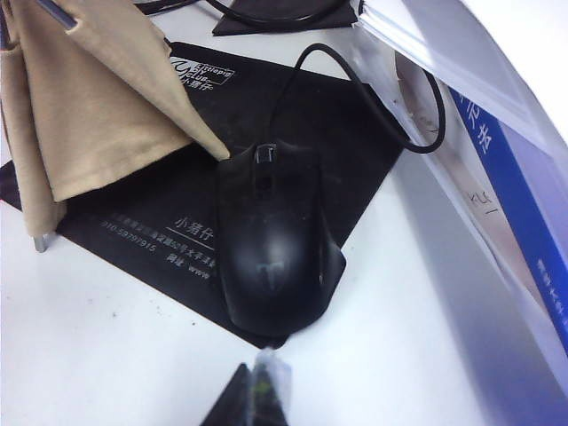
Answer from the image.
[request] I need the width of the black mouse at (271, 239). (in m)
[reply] 0.06 m
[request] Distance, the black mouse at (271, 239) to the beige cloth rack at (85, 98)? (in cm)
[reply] 11 cm
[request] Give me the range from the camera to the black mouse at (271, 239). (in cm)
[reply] 18 cm
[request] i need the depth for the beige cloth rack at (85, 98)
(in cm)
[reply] 20 cm
